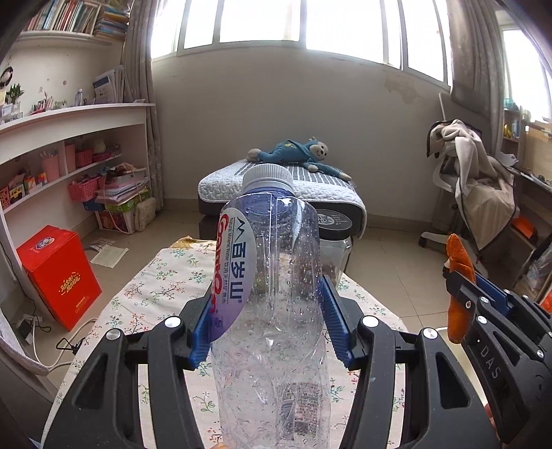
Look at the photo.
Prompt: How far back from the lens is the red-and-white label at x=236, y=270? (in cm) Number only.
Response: 9.2

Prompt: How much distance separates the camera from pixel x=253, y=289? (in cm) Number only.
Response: 8.9

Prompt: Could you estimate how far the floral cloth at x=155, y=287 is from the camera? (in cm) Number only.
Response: 40.3

